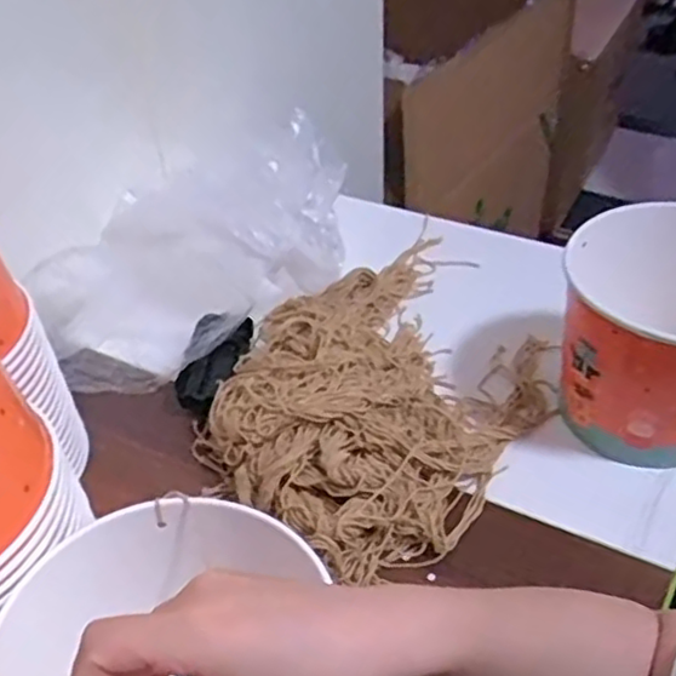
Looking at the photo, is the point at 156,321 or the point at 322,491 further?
the point at 156,321

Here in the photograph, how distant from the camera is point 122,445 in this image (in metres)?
0.625

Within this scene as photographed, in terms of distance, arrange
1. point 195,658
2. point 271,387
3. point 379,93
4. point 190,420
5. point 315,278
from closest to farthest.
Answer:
point 195,658 < point 271,387 < point 190,420 < point 315,278 < point 379,93

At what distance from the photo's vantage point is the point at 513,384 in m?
0.663

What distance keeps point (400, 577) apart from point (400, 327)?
0.941 ft

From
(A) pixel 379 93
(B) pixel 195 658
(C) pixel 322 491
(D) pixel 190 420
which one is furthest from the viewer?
(A) pixel 379 93

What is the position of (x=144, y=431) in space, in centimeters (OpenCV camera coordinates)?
(-16.2, 7.9, 63.4)

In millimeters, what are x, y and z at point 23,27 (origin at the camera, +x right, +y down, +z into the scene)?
(-283, -276, 734)

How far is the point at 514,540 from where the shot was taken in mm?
540

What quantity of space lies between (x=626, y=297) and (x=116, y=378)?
0.449m

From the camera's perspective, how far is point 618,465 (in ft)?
1.947

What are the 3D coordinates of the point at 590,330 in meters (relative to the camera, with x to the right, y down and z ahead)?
(0.178, -0.004, 0.547)

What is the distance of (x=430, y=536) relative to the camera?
522 mm

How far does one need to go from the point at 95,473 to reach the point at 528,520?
340mm

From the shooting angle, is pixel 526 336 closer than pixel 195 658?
No

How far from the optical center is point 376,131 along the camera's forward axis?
125.7cm

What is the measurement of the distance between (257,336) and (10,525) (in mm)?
387

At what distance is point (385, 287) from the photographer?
0.761m

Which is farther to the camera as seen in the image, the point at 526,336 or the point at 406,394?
the point at 526,336

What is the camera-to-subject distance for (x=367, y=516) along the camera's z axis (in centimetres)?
49.8

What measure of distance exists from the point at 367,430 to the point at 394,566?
0.322ft

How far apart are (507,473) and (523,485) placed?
16 millimetres

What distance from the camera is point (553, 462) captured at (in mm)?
596
